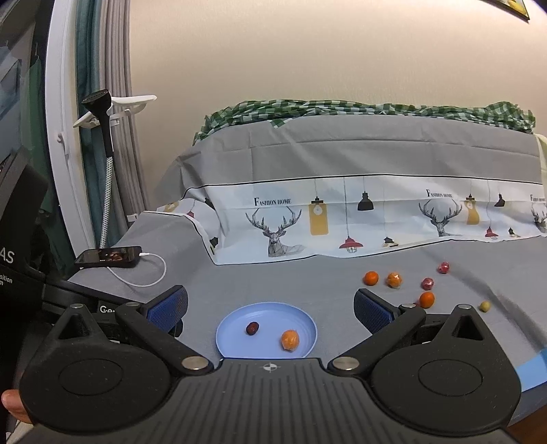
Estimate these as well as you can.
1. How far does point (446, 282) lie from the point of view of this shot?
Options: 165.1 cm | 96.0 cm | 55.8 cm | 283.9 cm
55.8 cm
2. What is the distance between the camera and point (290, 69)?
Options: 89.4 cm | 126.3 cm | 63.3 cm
89.4 cm
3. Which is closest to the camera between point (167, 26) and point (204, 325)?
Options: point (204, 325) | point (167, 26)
point (204, 325)
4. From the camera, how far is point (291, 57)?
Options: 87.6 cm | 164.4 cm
87.6 cm
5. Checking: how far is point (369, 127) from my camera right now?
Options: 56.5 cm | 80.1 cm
80.1 cm
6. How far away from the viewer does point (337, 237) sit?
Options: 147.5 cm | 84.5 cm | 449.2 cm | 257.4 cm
84.5 cm
